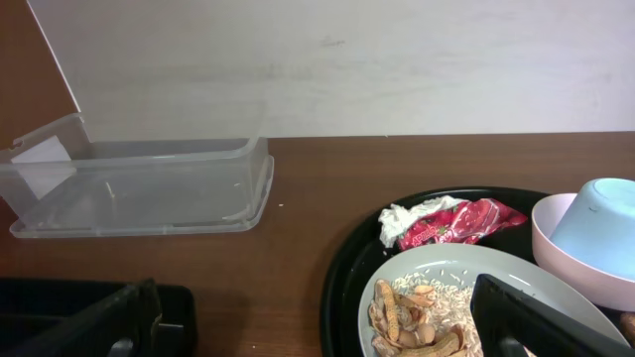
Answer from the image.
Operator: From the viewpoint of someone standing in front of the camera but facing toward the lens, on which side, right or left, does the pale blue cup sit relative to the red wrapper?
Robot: Left
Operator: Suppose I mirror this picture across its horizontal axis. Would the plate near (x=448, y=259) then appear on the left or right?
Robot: Right
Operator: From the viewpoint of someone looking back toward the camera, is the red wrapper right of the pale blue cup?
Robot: Yes
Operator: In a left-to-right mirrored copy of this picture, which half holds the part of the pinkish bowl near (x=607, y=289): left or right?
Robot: Left
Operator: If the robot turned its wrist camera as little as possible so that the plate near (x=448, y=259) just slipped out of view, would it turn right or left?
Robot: Left
